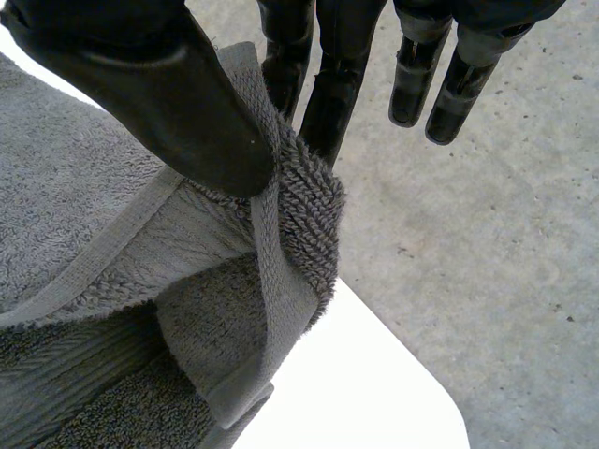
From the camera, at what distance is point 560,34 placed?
0.502 meters

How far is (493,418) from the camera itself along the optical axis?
0.566 meters

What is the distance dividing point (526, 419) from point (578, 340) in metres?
0.145

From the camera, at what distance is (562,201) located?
517 mm

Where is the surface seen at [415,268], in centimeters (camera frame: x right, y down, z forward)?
(18.9, 7.5, 58.6)

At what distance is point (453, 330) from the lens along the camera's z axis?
1.886 ft

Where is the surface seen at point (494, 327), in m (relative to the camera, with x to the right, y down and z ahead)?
(0.301, 0.162, 0.556)

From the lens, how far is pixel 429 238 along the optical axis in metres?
0.575

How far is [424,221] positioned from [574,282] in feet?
0.728

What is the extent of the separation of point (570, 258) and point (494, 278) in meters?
0.102

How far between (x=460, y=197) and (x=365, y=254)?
17.0 centimetres

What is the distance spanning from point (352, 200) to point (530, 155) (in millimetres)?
264

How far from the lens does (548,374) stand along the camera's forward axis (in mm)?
538

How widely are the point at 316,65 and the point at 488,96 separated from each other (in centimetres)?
26.8

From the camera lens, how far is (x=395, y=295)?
0.598 metres

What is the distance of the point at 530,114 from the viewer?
520 mm

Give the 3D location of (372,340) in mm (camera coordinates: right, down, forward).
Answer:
(111, 172, 533)

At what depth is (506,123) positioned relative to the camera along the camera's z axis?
0.530 m
